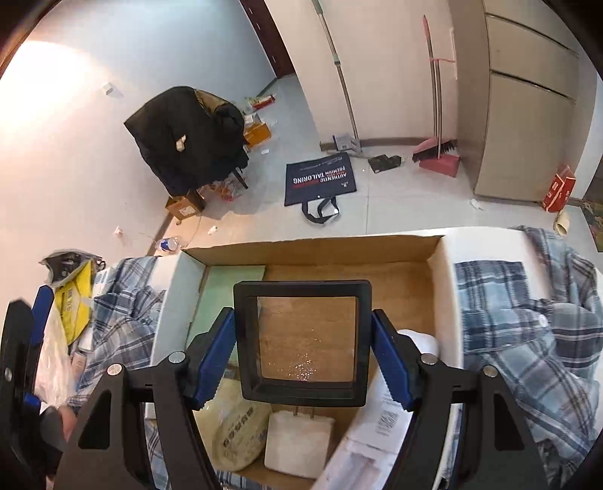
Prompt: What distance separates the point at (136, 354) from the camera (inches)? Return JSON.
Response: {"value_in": 8.2}

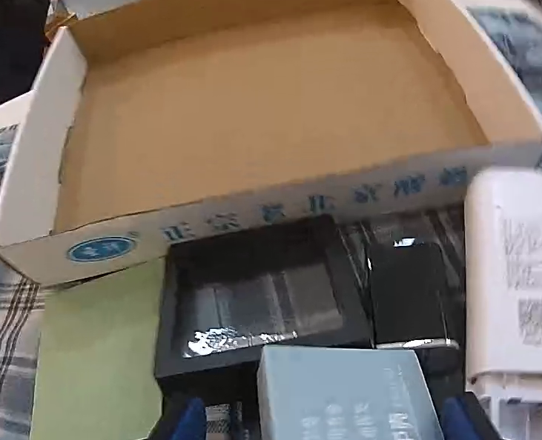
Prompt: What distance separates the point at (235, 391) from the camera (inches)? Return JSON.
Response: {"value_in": 5.4}

